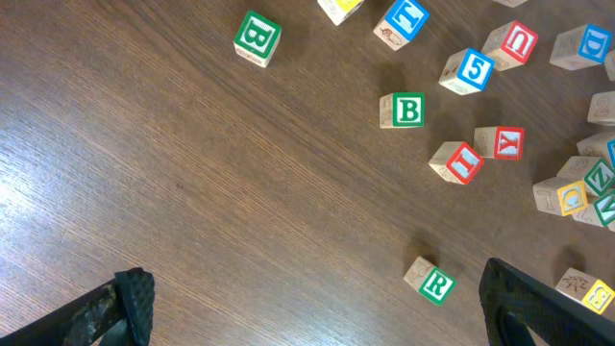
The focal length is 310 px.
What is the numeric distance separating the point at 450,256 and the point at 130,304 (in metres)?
0.322

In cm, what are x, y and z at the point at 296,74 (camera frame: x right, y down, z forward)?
(-1.1, -9.3, 29.3)

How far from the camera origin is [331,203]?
0.308 meters

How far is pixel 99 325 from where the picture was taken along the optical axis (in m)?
0.076

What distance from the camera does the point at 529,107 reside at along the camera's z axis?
1.081 feet

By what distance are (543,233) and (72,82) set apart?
1.627 feet

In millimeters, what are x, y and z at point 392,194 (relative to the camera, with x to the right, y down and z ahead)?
(86, 21, 316)

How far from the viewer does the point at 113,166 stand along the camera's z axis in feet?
0.911

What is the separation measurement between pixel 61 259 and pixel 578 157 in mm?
526

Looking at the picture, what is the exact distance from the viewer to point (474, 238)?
0.334m

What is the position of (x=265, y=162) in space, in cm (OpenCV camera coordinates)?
(-4.0, -1.0, 29.6)

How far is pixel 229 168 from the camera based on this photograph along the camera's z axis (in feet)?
0.957

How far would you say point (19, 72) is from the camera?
0.856 ft

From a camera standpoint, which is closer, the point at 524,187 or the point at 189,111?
the point at 189,111

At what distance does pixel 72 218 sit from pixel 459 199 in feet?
1.229

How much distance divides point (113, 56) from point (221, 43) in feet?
0.305

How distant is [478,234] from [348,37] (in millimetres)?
246

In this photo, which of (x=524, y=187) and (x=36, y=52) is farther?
(x=524, y=187)

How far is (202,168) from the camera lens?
288 millimetres

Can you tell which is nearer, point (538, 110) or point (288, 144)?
point (288, 144)

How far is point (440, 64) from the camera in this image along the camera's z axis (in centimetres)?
31.1
